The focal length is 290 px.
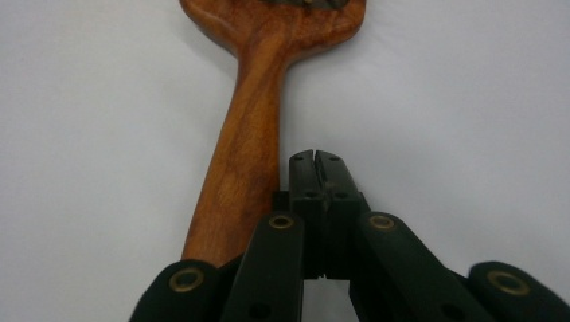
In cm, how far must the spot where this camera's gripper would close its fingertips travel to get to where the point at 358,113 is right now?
3.8

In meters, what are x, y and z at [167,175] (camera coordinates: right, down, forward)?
(-0.044, 0.006, 0.111)

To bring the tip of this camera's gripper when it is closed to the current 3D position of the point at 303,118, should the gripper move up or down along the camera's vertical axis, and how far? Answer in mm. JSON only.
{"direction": "up", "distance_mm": 24}

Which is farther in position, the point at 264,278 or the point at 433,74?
the point at 433,74

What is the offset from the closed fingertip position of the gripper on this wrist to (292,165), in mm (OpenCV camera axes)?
(-6, -5, -22)

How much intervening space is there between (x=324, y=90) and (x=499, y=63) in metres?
0.090

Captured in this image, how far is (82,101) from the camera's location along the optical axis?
0.118m

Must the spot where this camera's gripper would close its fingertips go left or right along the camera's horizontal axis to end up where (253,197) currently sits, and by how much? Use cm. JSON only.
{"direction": "left", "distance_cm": 1.8}

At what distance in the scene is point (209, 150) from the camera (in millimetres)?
115

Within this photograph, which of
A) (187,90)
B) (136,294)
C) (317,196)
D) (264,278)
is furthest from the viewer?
(187,90)

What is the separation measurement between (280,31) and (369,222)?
0.077 metres

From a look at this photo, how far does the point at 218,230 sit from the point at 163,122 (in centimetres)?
5.8

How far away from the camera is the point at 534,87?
13.9 centimetres

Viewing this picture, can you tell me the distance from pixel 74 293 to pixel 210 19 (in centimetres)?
10.8

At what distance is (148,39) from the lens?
0.430 ft

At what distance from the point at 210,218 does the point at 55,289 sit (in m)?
0.061

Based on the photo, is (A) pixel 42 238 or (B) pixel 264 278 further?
(A) pixel 42 238

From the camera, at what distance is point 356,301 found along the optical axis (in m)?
0.071

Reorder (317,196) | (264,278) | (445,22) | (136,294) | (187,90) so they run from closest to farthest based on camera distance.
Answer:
(264,278), (317,196), (136,294), (187,90), (445,22)

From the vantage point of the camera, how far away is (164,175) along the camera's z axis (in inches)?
4.35

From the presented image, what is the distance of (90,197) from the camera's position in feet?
0.347

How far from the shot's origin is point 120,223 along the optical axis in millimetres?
103

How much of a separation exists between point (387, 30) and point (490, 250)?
0.355 ft

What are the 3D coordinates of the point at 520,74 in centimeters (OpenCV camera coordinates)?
(11.5, -4.2, 14.1)

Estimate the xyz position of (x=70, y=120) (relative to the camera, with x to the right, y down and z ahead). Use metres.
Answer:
(-0.085, -0.016, 0.115)

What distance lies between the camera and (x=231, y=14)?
0.114m

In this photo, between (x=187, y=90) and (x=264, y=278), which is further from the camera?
(x=187, y=90)
